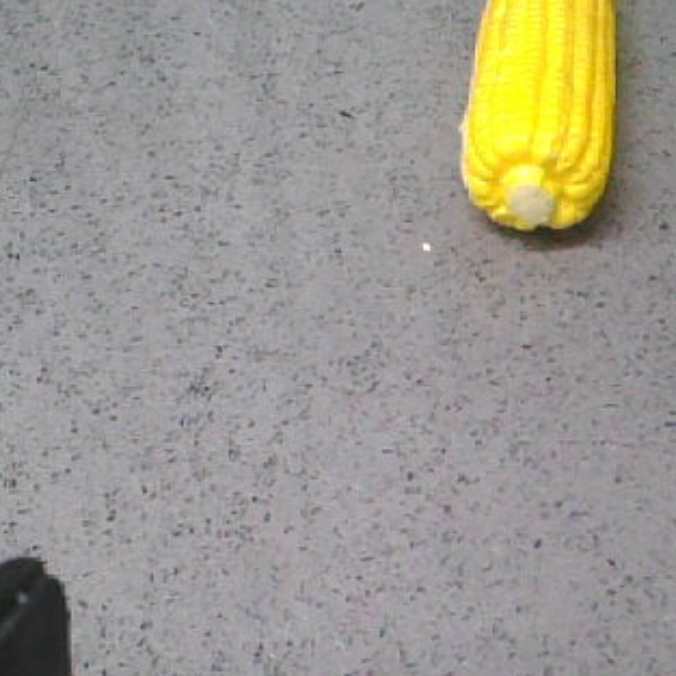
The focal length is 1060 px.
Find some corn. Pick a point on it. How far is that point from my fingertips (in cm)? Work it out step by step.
Where the fingertips would meet: pixel (402, 627), depth ≈ 11.7 cm
Corn: pixel (538, 122), depth ≈ 33.9 cm
Forward = object depth − fingertip depth = 33.9 − 11.7 = 22.2 cm
Right of the fingertips ≈ 4.9 cm
Down from the fingertips ≈ -10.0 cm
Distance = √(forward² + right² + down²) = √(22.2² + 4.9² + (-10.0)²) = 24.8 cm
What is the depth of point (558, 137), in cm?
33.7
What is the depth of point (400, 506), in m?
0.305
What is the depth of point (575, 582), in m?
0.291
